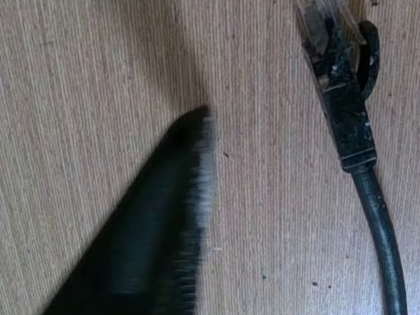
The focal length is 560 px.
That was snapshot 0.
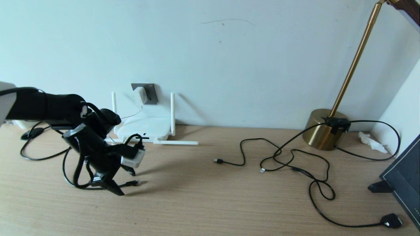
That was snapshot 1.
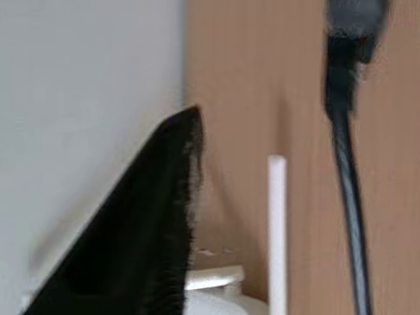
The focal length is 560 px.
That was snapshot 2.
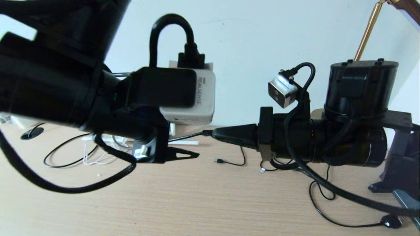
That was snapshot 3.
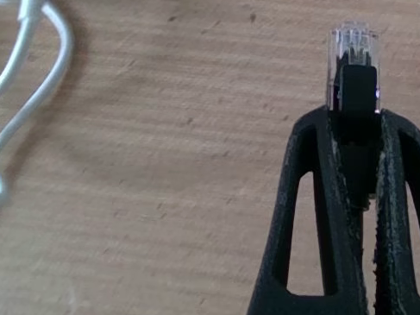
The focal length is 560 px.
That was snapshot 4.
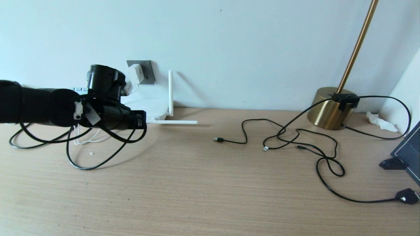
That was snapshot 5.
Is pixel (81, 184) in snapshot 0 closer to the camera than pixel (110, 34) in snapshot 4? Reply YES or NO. YES.
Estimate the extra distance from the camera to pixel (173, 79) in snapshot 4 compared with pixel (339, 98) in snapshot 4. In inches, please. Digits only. 2.3
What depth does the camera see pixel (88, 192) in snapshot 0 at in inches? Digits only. 5.4
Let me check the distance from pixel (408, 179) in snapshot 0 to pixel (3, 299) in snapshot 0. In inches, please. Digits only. 4.3
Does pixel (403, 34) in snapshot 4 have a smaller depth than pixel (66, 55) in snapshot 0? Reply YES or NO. NO.
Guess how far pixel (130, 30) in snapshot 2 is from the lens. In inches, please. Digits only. 19.6
